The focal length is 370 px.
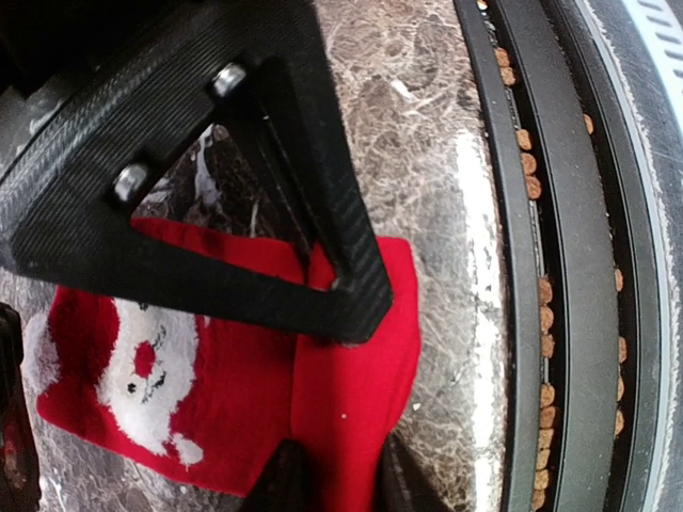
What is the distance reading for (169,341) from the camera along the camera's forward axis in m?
0.108

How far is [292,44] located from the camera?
0.054m

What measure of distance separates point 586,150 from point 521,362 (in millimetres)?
74

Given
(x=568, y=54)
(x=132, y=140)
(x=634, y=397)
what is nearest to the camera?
(x=132, y=140)

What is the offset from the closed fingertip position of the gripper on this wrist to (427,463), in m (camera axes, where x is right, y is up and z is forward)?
(0.026, -0.009, 0.004)

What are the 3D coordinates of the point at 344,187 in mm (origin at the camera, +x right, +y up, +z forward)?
(2, 14, 71)

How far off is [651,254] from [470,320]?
72 mm

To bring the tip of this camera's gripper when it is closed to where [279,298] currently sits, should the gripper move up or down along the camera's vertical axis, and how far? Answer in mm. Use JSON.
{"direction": "up", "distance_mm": 44}

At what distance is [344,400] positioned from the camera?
0.082m

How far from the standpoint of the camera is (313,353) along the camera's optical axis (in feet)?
0.294

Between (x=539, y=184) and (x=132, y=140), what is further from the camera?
(x=539, y=184)

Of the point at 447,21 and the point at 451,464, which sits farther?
the point at 447,21

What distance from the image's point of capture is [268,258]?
0.106 metres

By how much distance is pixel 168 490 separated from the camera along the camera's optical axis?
10.3cm

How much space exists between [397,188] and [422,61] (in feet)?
0.165

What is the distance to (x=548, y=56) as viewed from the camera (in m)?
0.108

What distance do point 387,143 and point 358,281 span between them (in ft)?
0.176

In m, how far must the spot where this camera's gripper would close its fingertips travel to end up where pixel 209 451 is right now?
0.043

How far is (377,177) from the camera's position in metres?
0.110

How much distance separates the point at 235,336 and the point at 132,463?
0.069m

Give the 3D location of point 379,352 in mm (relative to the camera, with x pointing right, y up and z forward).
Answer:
(11, -23, 88)

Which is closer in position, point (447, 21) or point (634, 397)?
point (634, 397)

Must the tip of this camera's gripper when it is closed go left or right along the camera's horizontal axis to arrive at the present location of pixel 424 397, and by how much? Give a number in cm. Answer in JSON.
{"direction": "right", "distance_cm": 2.4}

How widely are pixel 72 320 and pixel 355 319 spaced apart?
10.5cm

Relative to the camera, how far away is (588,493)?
8.3cm

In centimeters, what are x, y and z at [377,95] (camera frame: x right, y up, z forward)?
(1.5, 5.5, 11.5)

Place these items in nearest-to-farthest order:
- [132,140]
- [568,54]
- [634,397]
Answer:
[132,140]
[634,397]
[568,54]
